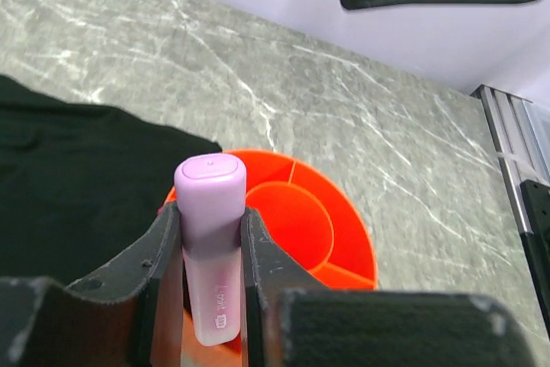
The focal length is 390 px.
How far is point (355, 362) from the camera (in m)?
0.030
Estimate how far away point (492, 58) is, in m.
0.583
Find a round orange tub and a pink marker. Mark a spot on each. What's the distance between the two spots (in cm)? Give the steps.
Round orange tub: pixel (310, 218), depth ≈ 25.4 cm
Pink marker: pixel (208, 181), depth ≈ 12.3 cm
Difference across the image ≈ 6.5 cm
Depth difference = 25.4 - 12.3 = 13.1 cm
Total distance = √(difference across the image² + depth difference²) = √(6.5² + 13.1²) = 14.6 cm
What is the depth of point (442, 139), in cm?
51.9
